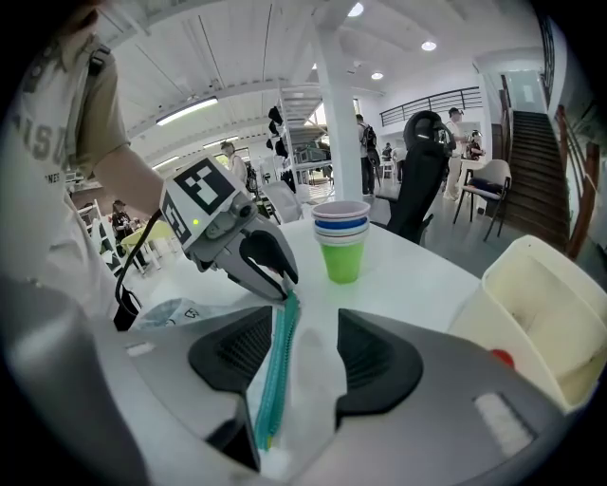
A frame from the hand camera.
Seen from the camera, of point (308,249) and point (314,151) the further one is point (314,151).
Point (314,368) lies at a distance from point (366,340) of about 0.088 meters.
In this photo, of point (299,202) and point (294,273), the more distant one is point (299,202).
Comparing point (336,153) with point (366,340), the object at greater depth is point (336,153).
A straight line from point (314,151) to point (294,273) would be 1.640 meters long.
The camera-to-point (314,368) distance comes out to 0.109 meters.
